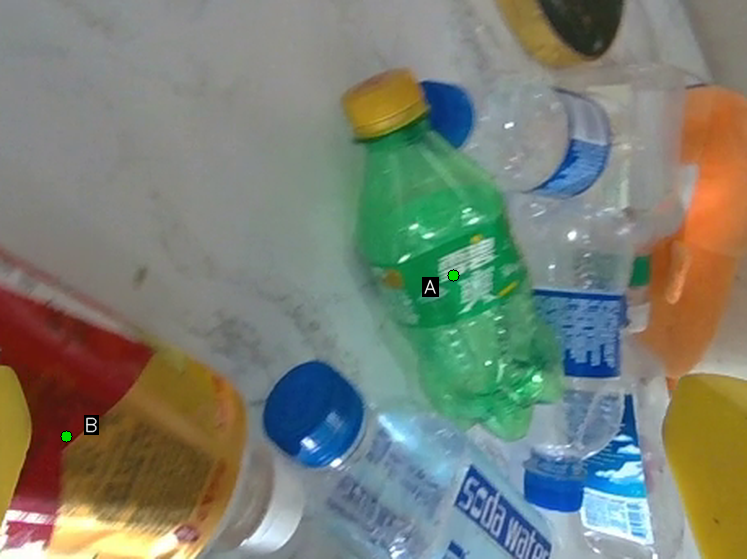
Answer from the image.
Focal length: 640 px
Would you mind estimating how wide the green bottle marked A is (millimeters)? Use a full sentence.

Side to side, the width of the green bottle marked A is about 56mm.

